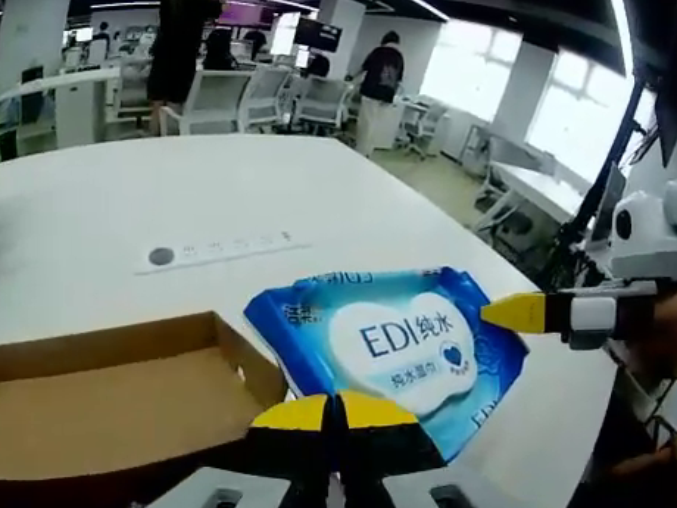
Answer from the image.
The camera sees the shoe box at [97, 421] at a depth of 0.159 meters.
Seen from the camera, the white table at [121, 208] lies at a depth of 0.465 meters.
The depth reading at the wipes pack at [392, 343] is 0.150 meters.
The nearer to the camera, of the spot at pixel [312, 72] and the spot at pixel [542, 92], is the spot at pixel [312, 72].
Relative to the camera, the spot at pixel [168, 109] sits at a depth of 1.711 meters.
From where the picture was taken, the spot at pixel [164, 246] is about 0.421 meters away.
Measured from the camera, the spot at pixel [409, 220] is 0.702 meters away.
